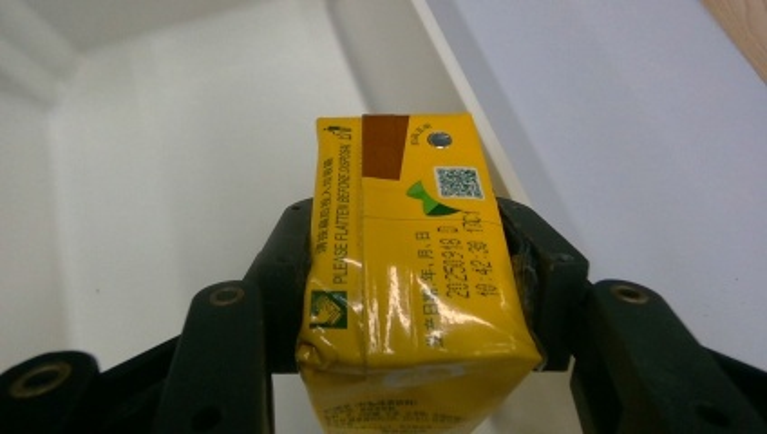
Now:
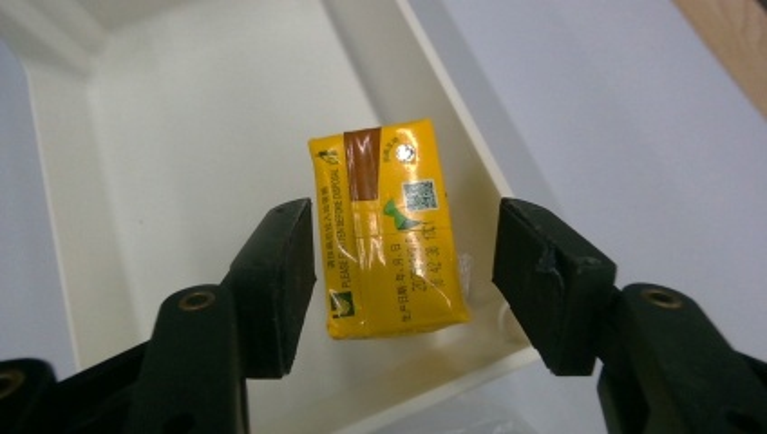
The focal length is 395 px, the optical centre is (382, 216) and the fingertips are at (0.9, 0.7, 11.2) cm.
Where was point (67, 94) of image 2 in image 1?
[23, 125]
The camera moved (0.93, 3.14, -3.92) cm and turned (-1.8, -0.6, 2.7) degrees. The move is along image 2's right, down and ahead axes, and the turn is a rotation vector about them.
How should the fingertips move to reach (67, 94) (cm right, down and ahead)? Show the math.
Same point in image 1: (23, 125)
Lens distortion: small
With the camera's turn undone = (23, 125) rotated by (1.8, 0.6, -2.7) degrees = (24, 130)
Disparity in x = 24 - 67 = -43 px
Pixels from centre = 24 - 382 = -358 px
Depth = (focal length × move right - pixels from centre × move ahead) / disparity = (395 × 0.93 - (-358) × (-3.92)) / (-43) = (367.35 - 1403.36) / (-43) = -1036.01 / (-43) = 24.1 cm
Right of the camera ≈ -19.5 cm
Down from the camera ≈ -7.5 cm
Offset = (right, down, depth) - fingertips = (-19.5, -7.5, 24.1) - (0.9, 0.7, 11.2) = (-20.4, -8.2, 12.9) cm
Between the fingers? no
